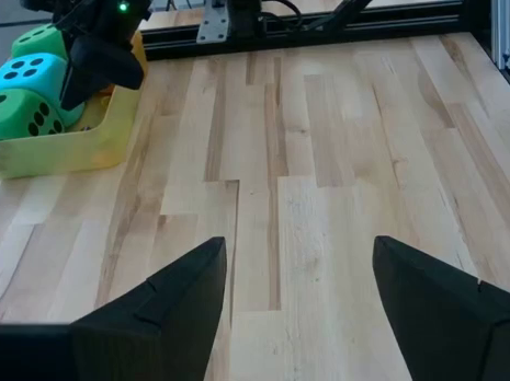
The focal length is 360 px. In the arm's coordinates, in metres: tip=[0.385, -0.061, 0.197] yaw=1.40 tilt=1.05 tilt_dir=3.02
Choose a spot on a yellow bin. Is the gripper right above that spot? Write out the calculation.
Yellow bin: pixel (70, 151)
Where the gripper would land: below the image
Gap right in the image ≈ -0.259 m
Gap up in the image ≈ 0.243 m
Image right, in the arm's axes = (cos(yaw), sin(yaw)) = (cos(1.40), sin(1.40)) = (0.170, 0.985)
Image up, in the arm's axes = (-sin(yaw), cos(yaw)) = (-0.985, 0.170)
Move = gap right × image right + gap up × image up = -0.259 × (0.170, 0.985) + 0.243 × (-0.985, 0.170) = (-0.283, -0.214) m
Goal = tip + move = (0.385, -0.061) + (-0.283, -0.214) = (0.102, -0.275) m
Distance to move = √((-0.283)² + (-0.214)²) = 0.355 m
Lined up (within 0.02 m)? 0.355 ≥ 0.02, so no
